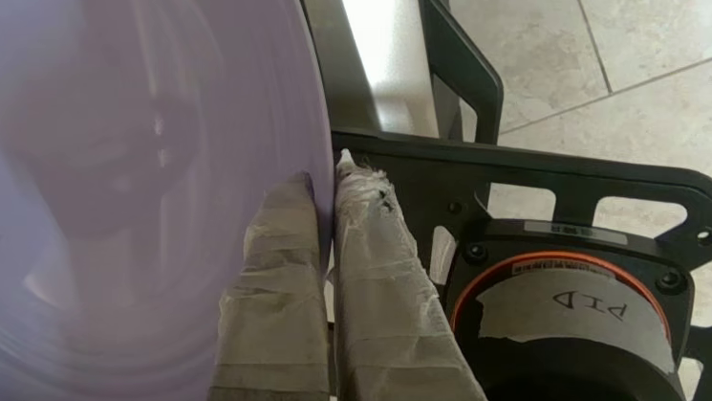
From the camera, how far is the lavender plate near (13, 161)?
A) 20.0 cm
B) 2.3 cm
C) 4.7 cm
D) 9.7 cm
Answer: A
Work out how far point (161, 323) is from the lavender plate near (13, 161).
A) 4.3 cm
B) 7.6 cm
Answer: B
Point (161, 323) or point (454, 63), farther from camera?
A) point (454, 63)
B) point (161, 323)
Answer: A
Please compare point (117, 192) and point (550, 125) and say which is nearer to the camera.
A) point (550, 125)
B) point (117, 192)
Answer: B
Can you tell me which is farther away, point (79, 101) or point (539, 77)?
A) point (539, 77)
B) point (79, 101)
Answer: A
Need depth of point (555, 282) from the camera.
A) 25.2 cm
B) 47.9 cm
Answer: A
